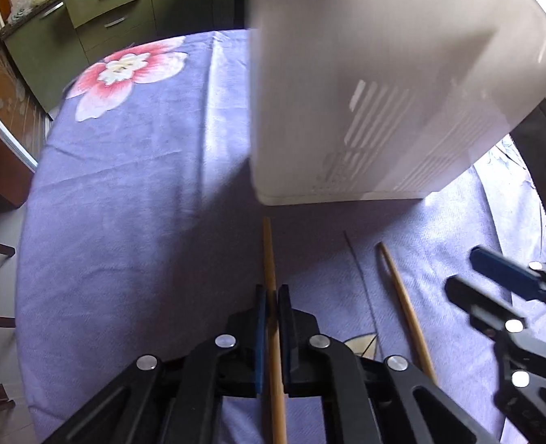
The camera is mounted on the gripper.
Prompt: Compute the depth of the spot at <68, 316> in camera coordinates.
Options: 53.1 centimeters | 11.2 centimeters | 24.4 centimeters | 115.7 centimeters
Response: 11.2 centimeters

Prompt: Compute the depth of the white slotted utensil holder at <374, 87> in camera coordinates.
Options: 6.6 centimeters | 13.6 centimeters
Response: 6.6 centimeters

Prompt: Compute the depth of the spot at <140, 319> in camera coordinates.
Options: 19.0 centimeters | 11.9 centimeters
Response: 11.9 centimeters

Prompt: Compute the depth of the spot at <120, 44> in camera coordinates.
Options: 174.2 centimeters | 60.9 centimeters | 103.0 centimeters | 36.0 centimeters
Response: 103.0 centimeters

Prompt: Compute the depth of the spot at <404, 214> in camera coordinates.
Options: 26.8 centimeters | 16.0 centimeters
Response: 16.0 centimeters

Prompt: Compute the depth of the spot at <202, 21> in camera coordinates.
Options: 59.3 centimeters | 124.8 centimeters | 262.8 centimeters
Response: 124.8 centimeters

